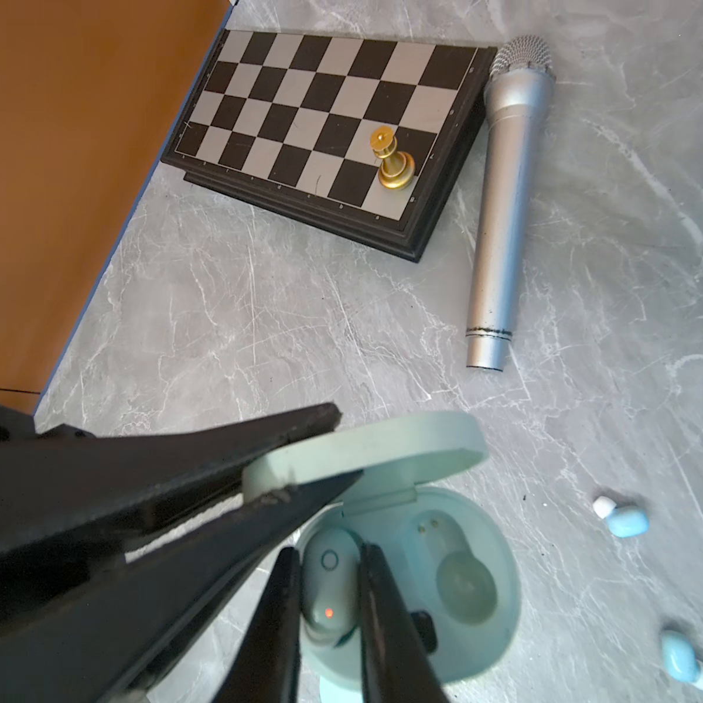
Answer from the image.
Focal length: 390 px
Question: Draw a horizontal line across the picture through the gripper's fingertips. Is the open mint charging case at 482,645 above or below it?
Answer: Below

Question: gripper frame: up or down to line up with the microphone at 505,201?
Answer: Up

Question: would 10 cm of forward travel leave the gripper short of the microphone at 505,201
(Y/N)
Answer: Y

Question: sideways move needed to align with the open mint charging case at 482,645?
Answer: Right 36 mm

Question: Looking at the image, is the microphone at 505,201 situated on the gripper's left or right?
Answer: Right

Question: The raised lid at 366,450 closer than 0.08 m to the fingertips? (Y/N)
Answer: Y

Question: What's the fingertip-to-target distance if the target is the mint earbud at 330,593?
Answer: About 6 mm

